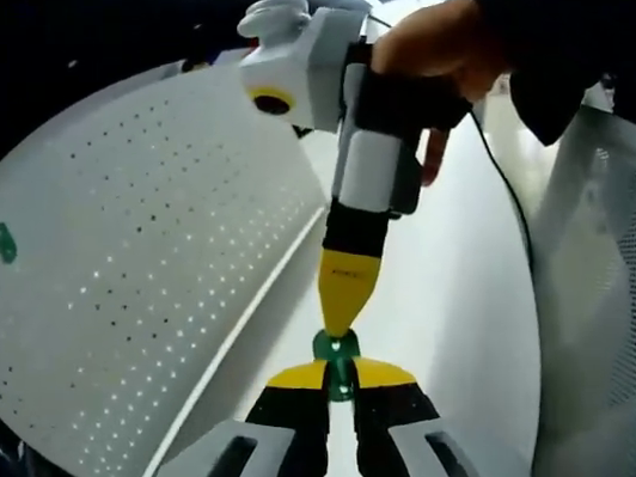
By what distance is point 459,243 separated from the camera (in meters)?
0.288

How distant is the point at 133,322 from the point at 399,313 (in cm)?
30.8

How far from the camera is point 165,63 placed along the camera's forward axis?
2.249 metres

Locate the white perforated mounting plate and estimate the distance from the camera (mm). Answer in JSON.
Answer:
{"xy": [141, 271], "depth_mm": 249}

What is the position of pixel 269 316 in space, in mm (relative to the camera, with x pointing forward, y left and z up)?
(352, 71, -112)

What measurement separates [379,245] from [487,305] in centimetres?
18.4

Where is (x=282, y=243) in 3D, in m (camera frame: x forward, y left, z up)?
(0.456, 0.064, -0.009)

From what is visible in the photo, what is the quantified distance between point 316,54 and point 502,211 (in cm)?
32.8

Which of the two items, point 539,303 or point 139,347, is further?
point 139,347

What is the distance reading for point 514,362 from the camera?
0.478 ft

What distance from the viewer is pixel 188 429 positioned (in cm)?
22.9

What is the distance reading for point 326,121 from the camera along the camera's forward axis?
0.490 feet

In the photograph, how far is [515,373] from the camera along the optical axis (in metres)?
0.138

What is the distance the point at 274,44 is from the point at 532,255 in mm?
319

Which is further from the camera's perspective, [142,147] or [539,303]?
[142,147]

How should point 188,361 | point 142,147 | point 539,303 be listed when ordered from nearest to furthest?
1. point 539,303
2. point 142,147
3. point 188,361

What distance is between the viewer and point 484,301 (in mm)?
209

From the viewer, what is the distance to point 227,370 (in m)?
0.298
